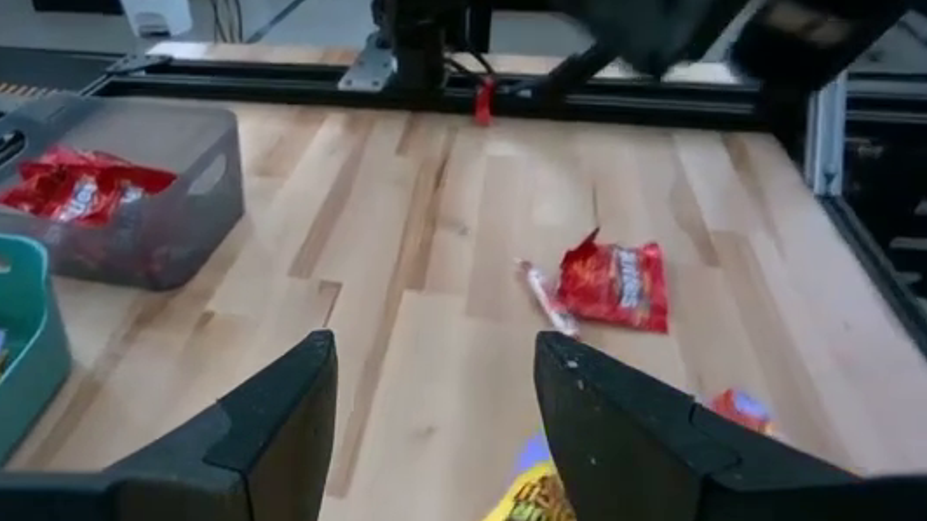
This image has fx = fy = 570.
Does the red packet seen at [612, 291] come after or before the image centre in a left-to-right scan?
After

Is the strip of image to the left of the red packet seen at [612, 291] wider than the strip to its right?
Yes

